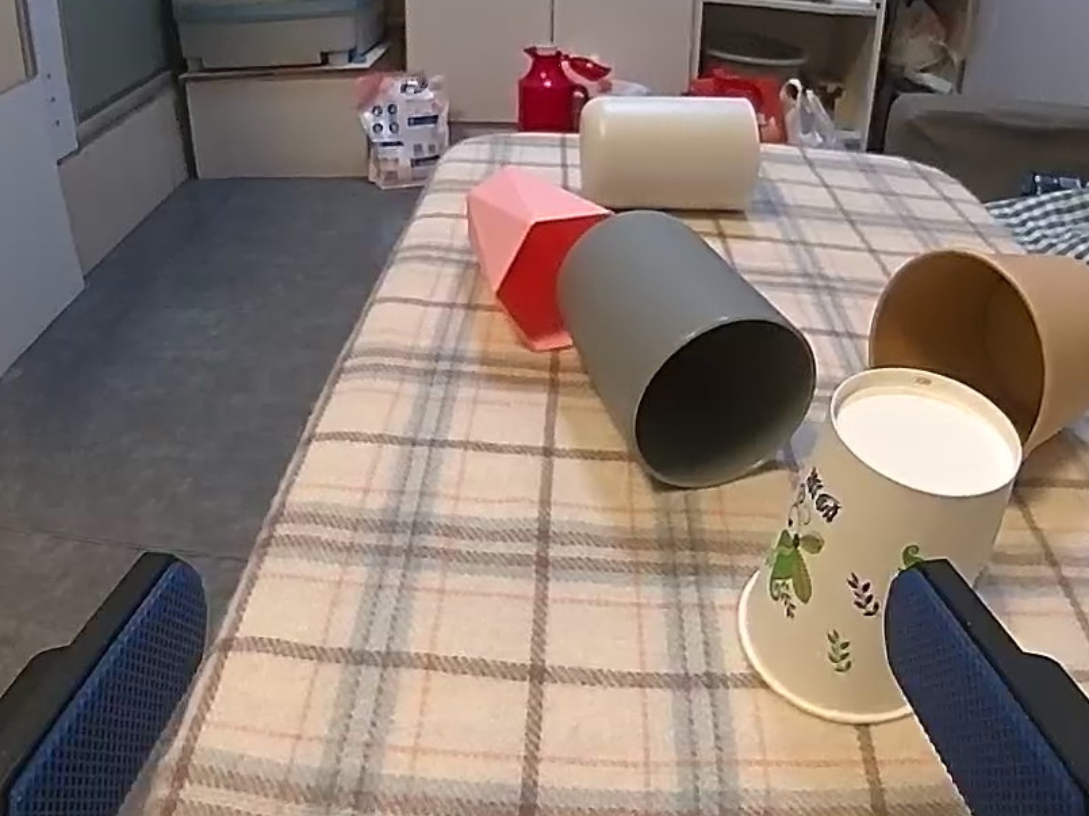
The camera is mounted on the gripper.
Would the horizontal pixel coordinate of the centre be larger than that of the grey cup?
No

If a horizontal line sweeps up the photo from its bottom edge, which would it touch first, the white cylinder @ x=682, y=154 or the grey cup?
The grey cup

